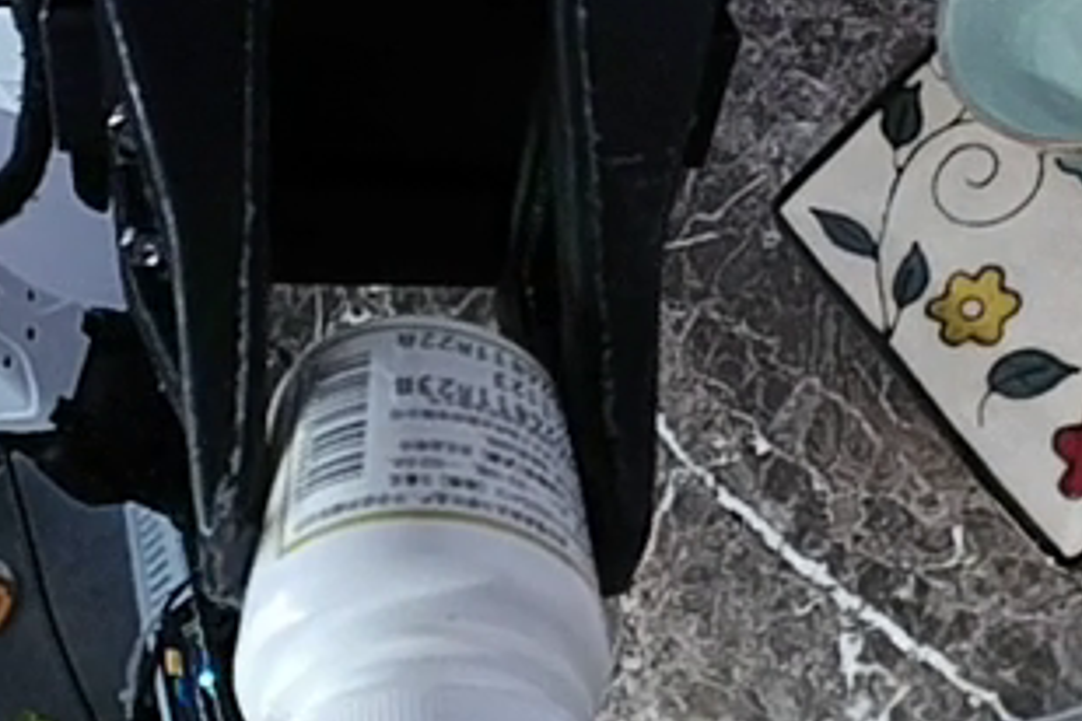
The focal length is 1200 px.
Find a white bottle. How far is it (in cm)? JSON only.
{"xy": [425, 666], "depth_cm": 8.8}
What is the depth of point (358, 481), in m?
0.104
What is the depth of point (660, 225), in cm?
13.1
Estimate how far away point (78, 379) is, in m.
0.554
